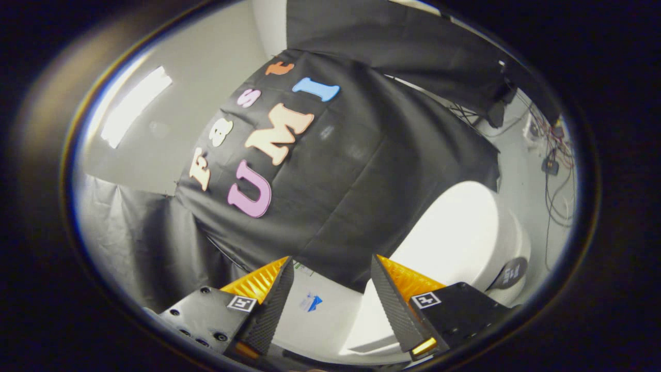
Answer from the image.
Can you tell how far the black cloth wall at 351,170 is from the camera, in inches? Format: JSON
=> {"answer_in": 28.9}
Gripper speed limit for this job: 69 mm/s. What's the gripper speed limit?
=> The gripper speed limit is 69 mm/s.
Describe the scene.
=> A fisheye view shows two gripper fingers with yellow-orange inner faces and black-and-white markers. Ahead, colourful letters spelling "Fast UMI" sit on black cloth. A smooth white object is at the lower right, with cables near the right edge.
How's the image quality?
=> The view is strongly curved by a fisheye lens, with dark edges and slightly soft detail.
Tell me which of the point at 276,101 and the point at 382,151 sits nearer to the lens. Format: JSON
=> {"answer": "point at 382,151"}
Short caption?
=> Gripper facing colourful letters on black cloth
